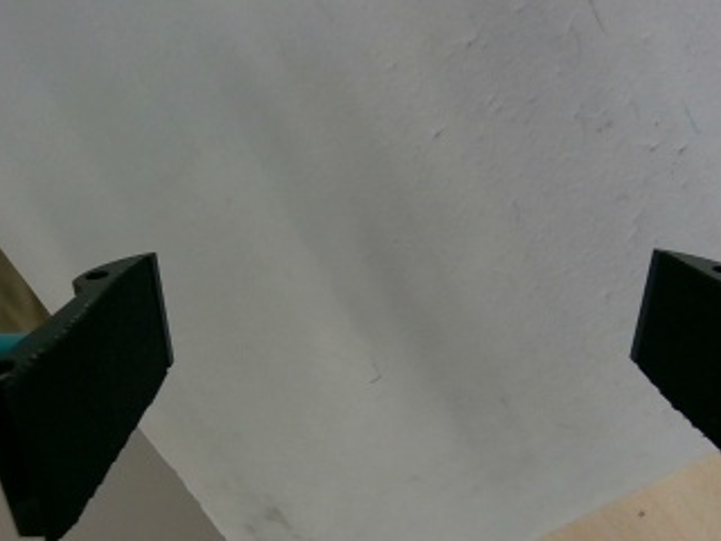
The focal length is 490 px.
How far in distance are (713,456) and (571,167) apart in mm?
142

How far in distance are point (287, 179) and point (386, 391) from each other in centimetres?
9.3

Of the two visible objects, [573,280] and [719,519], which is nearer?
[573,280]

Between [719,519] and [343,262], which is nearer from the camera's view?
[343,262]

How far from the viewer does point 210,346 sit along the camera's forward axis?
0.197 m

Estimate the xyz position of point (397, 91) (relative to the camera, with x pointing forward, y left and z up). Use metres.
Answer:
(0.177, -0.013, 0.065)

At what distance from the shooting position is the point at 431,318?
0.636ft

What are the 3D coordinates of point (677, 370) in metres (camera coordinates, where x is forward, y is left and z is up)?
(0.089, -0.057, -0.018)

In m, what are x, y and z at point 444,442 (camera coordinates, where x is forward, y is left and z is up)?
(0.204, -0.035, -0.072)

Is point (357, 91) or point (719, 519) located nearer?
point (357, 91)

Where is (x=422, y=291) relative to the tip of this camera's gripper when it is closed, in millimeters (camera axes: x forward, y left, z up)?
(79, -17, -2)

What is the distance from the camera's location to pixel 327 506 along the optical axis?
0.211m

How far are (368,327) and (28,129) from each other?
15.0 cm

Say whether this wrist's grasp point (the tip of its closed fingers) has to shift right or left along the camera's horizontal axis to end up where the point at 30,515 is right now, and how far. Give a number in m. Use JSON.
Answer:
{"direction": "left", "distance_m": 0.049}

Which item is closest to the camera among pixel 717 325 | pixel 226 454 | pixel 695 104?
pixel 717 325

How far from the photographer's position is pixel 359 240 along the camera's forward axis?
0.188m

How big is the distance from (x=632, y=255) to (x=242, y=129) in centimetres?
15.5

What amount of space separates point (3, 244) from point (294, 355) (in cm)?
12.3

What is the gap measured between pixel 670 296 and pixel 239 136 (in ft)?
0.480

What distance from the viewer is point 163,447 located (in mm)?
205

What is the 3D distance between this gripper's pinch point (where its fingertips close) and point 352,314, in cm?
8.3

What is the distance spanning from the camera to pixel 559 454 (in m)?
0.205

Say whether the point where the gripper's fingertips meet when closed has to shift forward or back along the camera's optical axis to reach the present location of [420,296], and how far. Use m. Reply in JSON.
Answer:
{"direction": "forward", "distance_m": 0.080}

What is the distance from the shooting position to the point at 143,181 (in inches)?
7.25

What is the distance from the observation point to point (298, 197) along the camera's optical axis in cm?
18.5

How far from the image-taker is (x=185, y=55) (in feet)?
0.573

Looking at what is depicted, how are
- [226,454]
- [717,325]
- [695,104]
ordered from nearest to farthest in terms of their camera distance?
[717,325], [695,104], [226,454]
